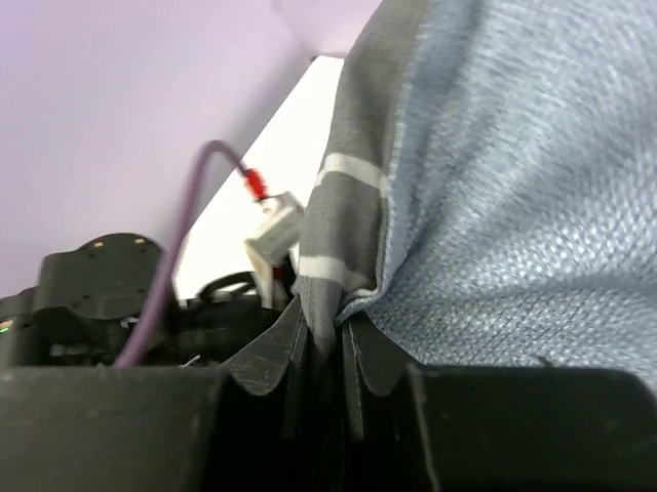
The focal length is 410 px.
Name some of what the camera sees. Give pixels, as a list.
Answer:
- nubby weave (513, 185)

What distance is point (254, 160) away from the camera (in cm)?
78.4

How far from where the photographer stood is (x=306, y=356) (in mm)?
96

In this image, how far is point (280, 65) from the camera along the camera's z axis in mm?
839

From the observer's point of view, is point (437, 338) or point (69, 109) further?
point (69, 109)

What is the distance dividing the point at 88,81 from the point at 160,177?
0.20 m

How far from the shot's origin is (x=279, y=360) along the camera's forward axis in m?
0.08

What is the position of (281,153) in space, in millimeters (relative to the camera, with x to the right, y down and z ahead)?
(-83, -170, 753)

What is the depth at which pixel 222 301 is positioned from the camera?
0.933 feet

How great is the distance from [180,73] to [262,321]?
0.60m

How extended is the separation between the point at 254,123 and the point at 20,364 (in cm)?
70.8

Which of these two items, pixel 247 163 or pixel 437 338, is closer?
pixel 437 338

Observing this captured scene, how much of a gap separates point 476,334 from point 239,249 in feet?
1.95

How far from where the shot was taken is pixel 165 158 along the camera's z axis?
761 mm

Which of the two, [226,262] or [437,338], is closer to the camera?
[437,338]

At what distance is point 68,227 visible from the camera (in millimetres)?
697

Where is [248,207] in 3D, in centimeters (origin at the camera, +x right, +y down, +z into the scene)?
(-14.2, -6.8, 74.1)

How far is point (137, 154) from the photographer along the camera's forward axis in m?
0.72
